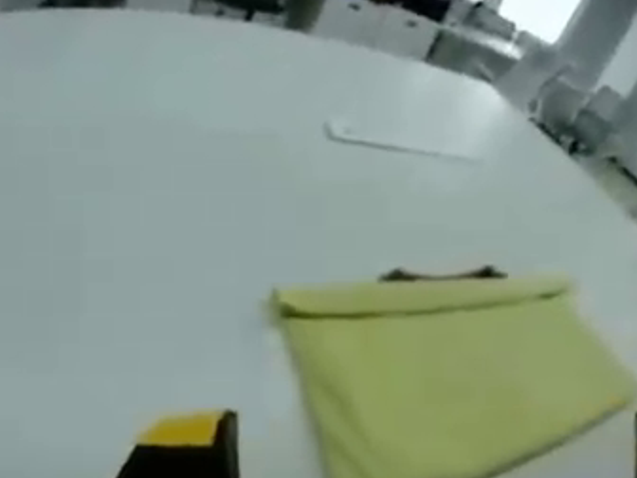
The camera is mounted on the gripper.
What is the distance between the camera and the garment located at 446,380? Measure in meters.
0.313
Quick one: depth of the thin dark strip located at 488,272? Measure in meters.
0.430
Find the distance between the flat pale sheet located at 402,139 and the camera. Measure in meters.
0.659
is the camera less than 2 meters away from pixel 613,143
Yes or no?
No.
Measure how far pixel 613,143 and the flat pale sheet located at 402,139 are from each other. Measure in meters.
3.432
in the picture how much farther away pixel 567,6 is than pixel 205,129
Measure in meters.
4.245
